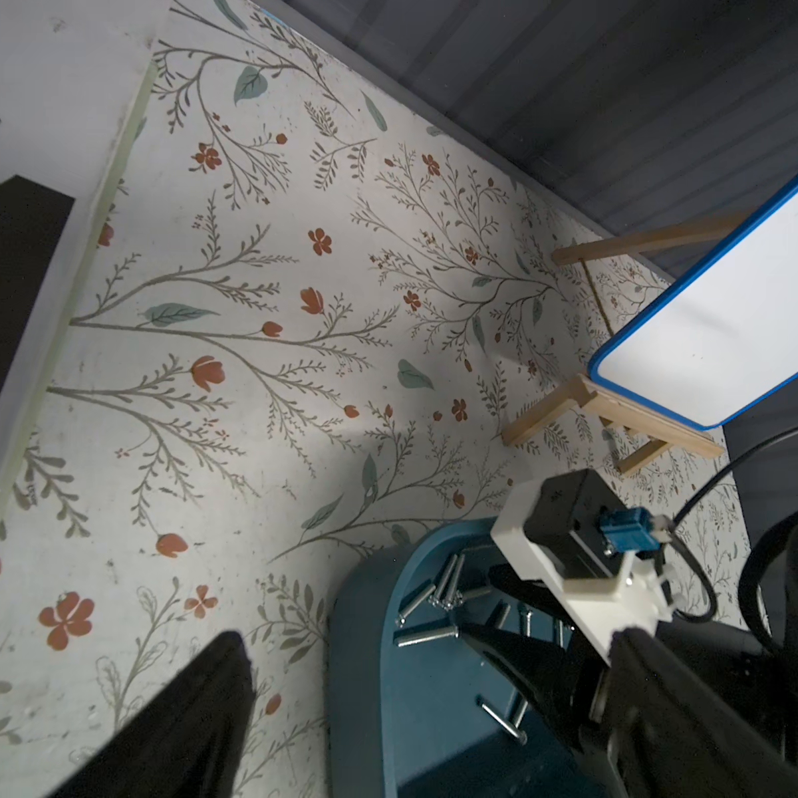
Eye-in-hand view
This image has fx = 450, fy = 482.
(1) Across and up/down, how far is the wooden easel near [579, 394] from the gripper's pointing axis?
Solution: Move 98 millimeters right and 38 millimeters down.
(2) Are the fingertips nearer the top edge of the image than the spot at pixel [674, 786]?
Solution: Yep.
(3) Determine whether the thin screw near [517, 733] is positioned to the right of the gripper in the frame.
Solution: Yep.
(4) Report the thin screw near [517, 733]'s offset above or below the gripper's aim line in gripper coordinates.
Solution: Go 207 millimeters down.
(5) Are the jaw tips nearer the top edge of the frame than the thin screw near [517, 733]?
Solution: Yep.
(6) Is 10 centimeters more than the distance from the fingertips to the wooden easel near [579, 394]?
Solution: Nope.
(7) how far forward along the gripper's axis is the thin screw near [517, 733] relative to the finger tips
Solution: Around 96 millimeters forward.
